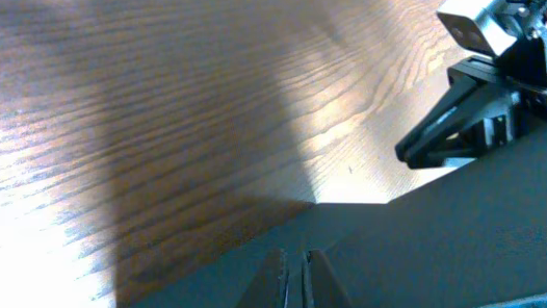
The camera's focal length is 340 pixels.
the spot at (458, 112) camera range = 228 millimetres
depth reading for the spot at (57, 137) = 200 millimetres
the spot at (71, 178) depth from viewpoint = 204 millimetres
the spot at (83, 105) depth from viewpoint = 210 millimetres
